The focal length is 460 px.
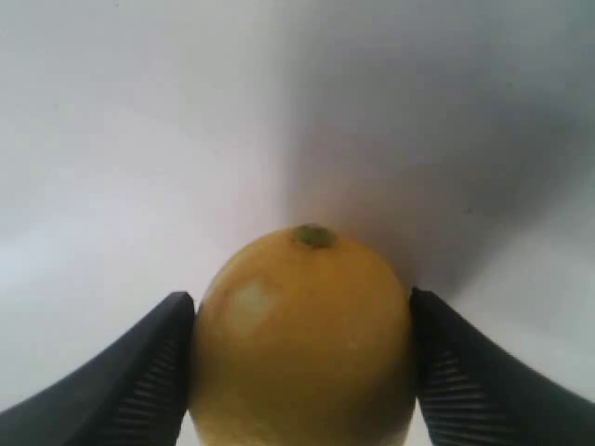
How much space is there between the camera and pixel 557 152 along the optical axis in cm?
10.4

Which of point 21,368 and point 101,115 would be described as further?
point 21,368

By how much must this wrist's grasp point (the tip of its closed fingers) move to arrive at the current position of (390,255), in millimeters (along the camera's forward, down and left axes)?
(9, -17, -25)

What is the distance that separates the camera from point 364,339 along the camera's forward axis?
3.65 inches

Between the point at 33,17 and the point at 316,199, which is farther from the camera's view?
the point at 33,17

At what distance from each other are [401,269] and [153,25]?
4.02 inches

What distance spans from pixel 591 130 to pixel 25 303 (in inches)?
8.86

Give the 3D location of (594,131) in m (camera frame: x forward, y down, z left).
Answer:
(0.100, -0.015, -0.065)

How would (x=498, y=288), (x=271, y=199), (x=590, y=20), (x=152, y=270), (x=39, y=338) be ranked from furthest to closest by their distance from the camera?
(x=39, y=338) > (x=152, y=270) > (x=271, y=199) > (x=498, y=288) > (x=590, y=20)

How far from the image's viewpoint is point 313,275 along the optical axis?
96mm

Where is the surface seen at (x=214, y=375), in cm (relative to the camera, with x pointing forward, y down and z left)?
(9.6, 3.6, 1.7)

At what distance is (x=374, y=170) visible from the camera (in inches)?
4.84

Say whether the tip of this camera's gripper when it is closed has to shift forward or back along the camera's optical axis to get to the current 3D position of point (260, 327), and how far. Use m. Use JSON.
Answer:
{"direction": "back", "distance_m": 0.027}

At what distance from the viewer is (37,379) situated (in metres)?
0.23

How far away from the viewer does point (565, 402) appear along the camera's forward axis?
2.77 inches

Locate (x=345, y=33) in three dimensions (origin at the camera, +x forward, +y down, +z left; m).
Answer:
(0.116, -0.042, -0.012)

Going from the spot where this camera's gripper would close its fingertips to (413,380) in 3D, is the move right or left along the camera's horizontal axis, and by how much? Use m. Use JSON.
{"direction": "right", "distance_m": 0.025}

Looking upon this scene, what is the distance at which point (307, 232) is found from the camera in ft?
0.35

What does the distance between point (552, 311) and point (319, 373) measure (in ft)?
0.21

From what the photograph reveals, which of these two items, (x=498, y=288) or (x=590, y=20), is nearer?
(x=590, y=20)

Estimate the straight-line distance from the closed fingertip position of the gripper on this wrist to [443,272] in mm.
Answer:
40

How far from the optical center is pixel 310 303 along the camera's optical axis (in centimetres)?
9.3

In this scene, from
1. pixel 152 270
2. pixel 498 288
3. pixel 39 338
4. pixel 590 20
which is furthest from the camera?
pixel 39 338

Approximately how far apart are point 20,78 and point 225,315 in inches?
5.08

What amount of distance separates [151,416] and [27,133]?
5.17 inches

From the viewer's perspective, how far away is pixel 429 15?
107 mm
